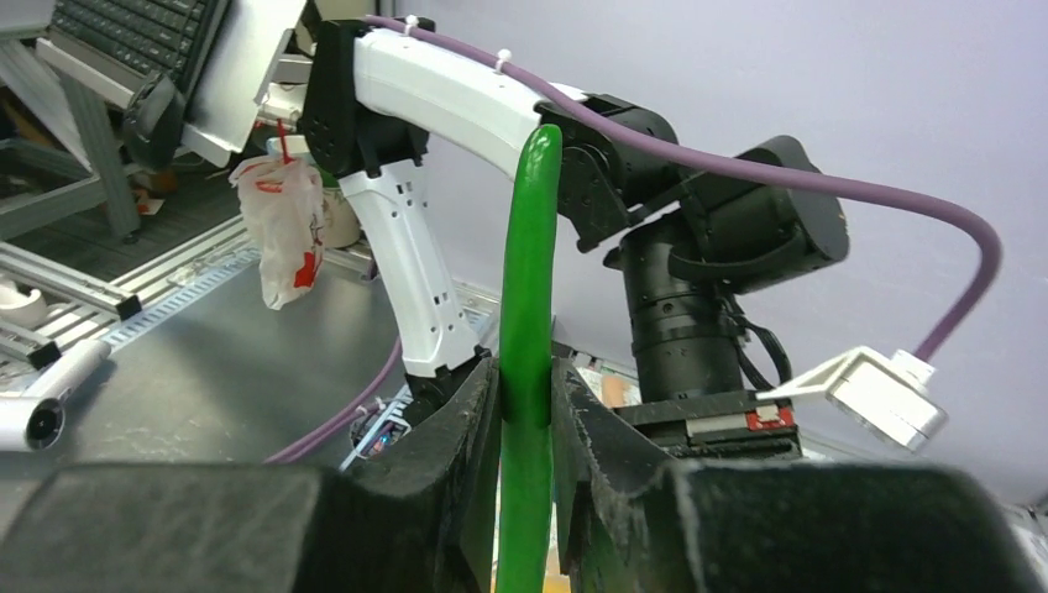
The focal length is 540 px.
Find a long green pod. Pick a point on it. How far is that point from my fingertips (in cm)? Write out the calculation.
Where the fingertips would meet: pixel (526, 368), depth ~ 14.9 cm
Long green pod: pixel (525, 334), depth ~ 13.1 cm
Forward = object depth - fingertip depth = 13.1 - 14.9 = -1.8 cm
Right of the fingertips ~ 0.0 cm
Down from the fingertips ~ -1.1 cm
Straight-line distance = sqrt(forward**2 + right**2 + down**2) = sqrt((-1.8)**2 + 0.0**2 + (-1.1)**2) = 2.1 cm
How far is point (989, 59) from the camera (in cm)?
50.5
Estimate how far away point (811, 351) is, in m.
0.727
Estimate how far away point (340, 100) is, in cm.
40.6
